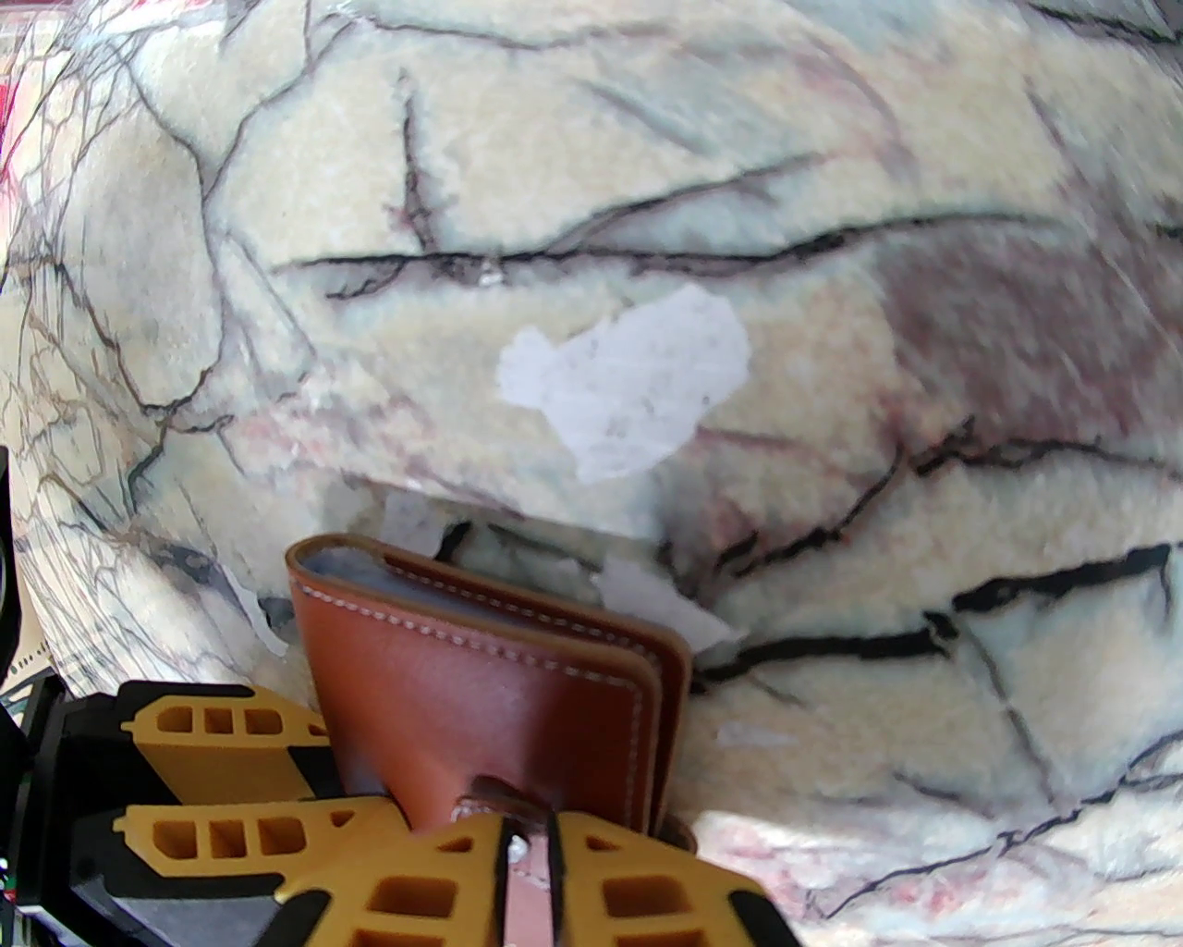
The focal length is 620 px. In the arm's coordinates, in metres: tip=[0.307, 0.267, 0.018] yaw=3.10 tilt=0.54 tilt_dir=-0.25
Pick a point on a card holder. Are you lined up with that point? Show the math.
Card holder: at (454, 679)
Where the gripper would land: (548, 786)
Error right in the picture: about -0.017 m
Error up in the picture: about 0.016 m
Picture right, in the arm's axes = (cos(yaw), sin(yaw)) = (cos(3.10), sin(3.10)) = (-0.999, 0.042)
Picture up, in the arm's axes = (-sin(yaw), cos(yaw)) = (-0.042, -0.999)
Move = error right * picture right + error up * picture up = -0.017 * (-0.999, 0.042) + 0.016 * (-0.042, -0.999) = (0.016, -0.017) m
Goal = tip + move = (0.307, 0.267) + (0.016, -0.017) = (0.323, 0.250) m
Length of the move = sqrt(0.016^2 + (-0.017)^2) = 0.023 m
Lined up (within 0.02 m)? 0.023 >= 0.02, so no
